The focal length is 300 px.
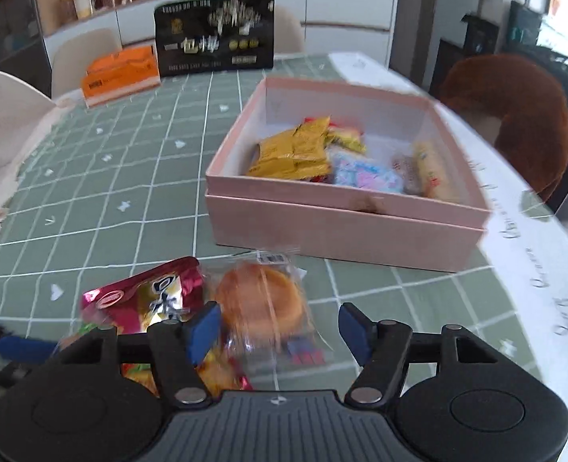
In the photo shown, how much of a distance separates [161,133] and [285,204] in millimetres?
256

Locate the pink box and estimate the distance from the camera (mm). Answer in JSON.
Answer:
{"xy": [339, 224], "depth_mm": 194}

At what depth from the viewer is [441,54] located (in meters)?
1.71

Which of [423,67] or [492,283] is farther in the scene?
[423,67]

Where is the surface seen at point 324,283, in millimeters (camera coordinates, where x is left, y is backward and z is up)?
(-29, -208, -37)

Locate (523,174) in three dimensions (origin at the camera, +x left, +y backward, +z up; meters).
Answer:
(-0.659, -0.610, 0.158)

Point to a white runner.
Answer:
[534,272]

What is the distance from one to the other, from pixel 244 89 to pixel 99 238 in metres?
0.34

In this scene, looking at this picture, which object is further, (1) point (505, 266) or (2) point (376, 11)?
(2) point (376, 11)

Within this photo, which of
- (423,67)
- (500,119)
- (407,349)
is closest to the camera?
(407,349)

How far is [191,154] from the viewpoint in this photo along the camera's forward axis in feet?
1.04

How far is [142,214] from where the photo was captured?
0.25 meters

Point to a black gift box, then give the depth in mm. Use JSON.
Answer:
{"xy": [215, 42], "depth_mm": 482}

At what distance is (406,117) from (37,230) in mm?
440

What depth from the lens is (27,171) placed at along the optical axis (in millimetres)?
317

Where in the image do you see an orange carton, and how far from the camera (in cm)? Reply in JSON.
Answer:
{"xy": [121, 74], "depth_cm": 43.6}

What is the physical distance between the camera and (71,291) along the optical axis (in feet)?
0.63

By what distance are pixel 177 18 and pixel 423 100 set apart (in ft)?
1.55

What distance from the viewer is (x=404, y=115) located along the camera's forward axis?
31.5 cm

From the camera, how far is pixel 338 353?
17.3 cm

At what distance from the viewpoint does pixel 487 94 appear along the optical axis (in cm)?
70.3
